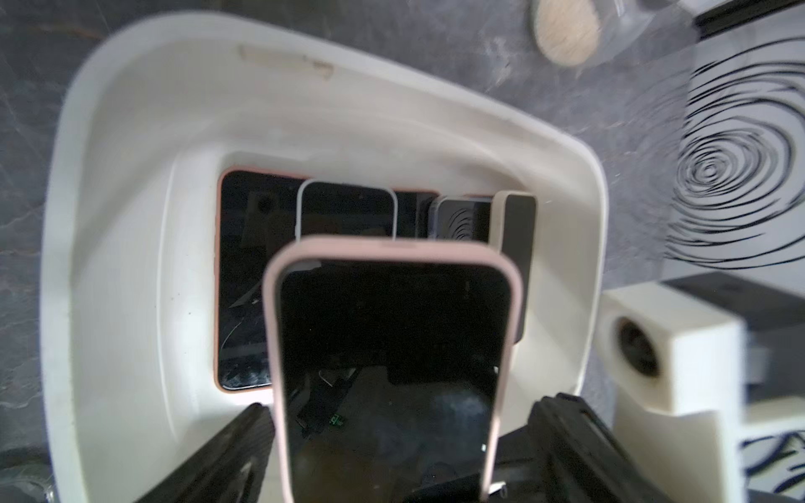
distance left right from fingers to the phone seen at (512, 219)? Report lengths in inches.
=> 4.1 in right.
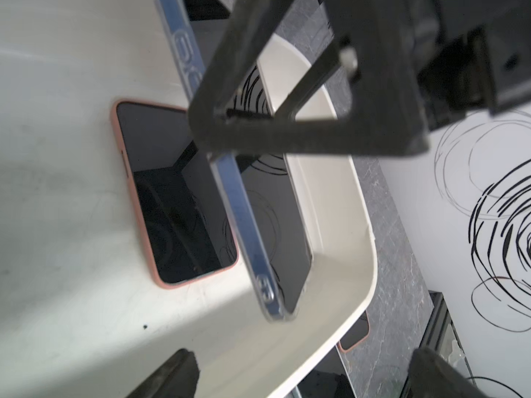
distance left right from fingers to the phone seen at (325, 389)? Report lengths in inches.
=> 1.0 in right.
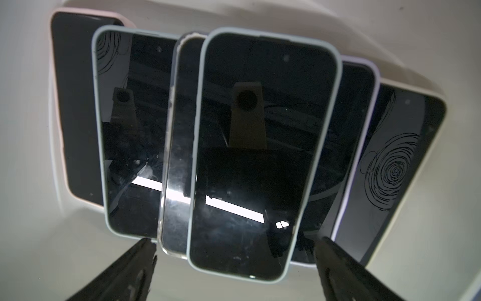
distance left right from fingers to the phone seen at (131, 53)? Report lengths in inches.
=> 2.7 in left.
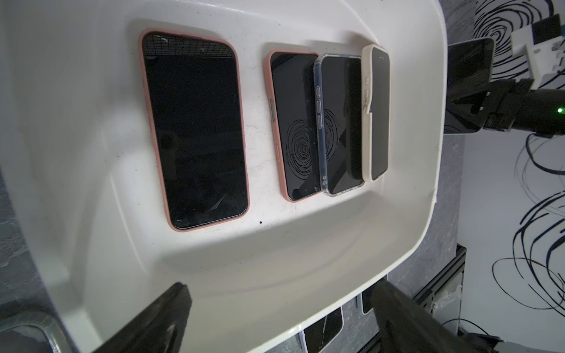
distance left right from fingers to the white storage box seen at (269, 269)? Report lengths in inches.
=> 0.5 in left.
